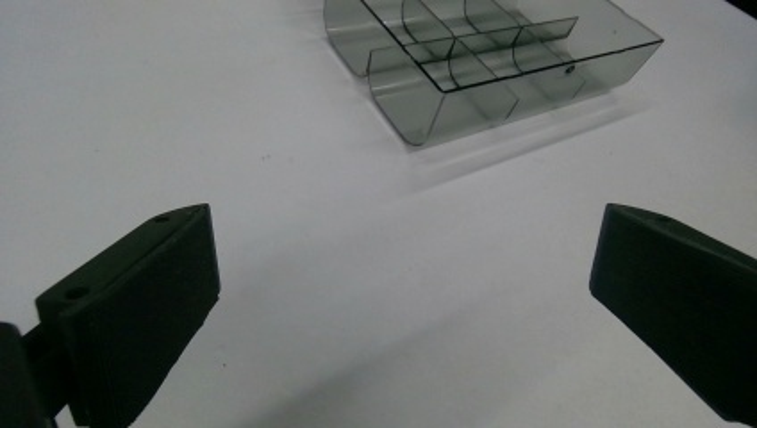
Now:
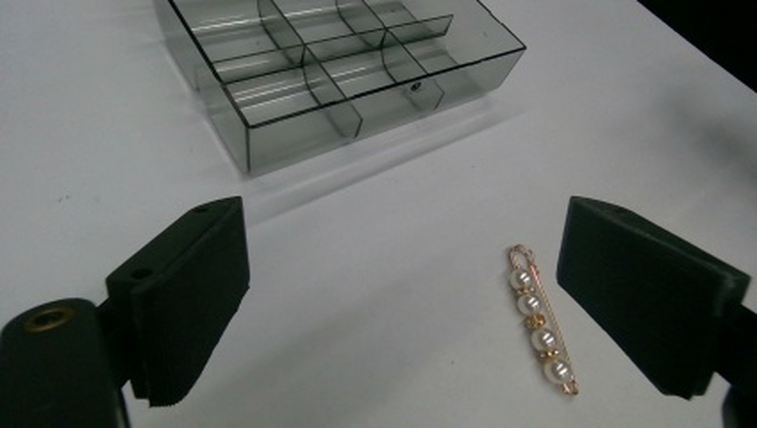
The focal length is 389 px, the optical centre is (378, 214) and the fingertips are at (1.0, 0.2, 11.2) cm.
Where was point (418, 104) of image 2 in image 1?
[551, 96]
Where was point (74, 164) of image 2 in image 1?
[269, 131]
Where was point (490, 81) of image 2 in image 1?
[621, 74]
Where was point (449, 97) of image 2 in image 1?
[587, 86]
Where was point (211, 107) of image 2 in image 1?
[377, 89]
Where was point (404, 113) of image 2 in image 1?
[541, 102]
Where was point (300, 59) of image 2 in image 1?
[448, 52]
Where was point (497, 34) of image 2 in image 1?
[628, 30]
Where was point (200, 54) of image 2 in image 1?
[389, 36]
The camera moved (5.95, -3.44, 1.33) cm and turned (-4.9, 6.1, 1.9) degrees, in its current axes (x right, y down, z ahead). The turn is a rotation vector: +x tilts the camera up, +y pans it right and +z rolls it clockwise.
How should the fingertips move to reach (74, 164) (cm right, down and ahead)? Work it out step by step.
In image 1: (269, 131)
Lens distortion: small
Corrected for the turn = (269, 131) rotated by (4.9, -6.1, -1.9) degrees = (216, 96)
Disparity in x = 216 - 74 = 142 px
Pixels from centre = 216 - 378 = -162 px
Depth = (focal length · move right - pixels from centre · move ahead) / disparity = (389 · 5.95 - (-162) · 1.33) / 142 = (2314.55 - (-215.46)) / 142 = 2530.01 / 142 = 17.8 cm
Right of the camera ≈ -14.1 cm
Down from the camera ≈ -2.3 cm
Offset = (right, down, depth) - fingertips = (-14.1, -2.3, 17.8) - (1.0, 0.2, 11.2) = (-15.1, -2.5, 6.6) cm
Between the fingers? no
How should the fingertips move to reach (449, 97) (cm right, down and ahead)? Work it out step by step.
In image 1: (587, 86)
Lens distortion: small
Corrected for the turn = (587, 86) rotated by (4.9, -6.1, -1.9) degrees = (537, 49)
Disparity in x = 537 - 449 = 88 px
Pixels from centre = 537 - 378 = 159 px
Depth = (focal length · move right - pixels from centre · move ahead) / disparity = (389 · 5.95 - 159 · 1.33) / 88 = (2314.55 - 211.47) / 88 = 2103.08 / 88 = 23.9 cm
Right of the camera = (x - centre x) · depth / focal length = (449 - 378) · 23.9 / 389 = 4.4 cm
Down from the camera = (y - centre y) · depth / focal length = (97 - 214) · 23.9 / 389 = -7.2 cm
Offset = (right, down, depth) - fingertips = (4.4, -7.2, 23.9) - (1.0, 0.2, 11.2) = (3.4, -7.4, 12.7) cm
Between the fingers? no
